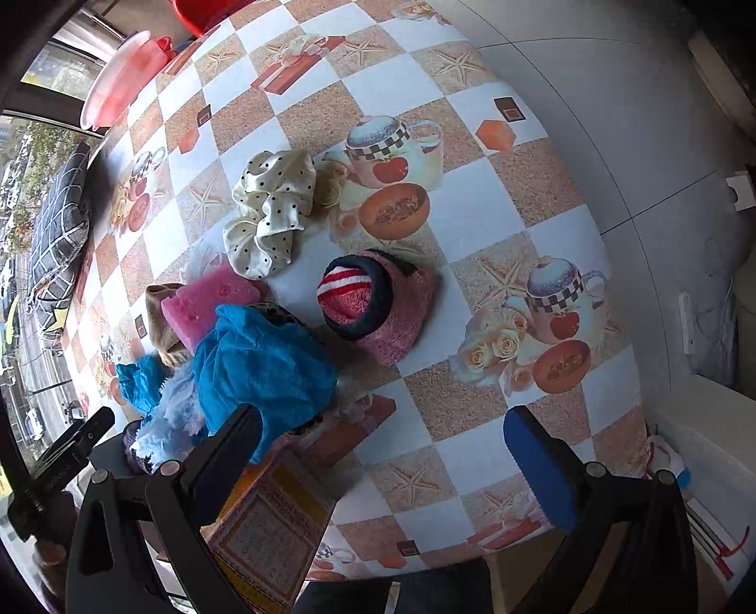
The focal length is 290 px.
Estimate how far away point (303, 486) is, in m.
0.219
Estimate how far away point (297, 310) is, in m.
0.223
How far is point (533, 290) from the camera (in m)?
0.194
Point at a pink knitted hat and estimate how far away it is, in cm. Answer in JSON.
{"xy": [378, 307], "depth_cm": 16.8}
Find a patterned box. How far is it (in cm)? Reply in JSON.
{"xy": [270, 524], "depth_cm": 16.2}
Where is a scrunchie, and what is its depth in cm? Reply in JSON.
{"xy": [272, 213], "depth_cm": 17.4}
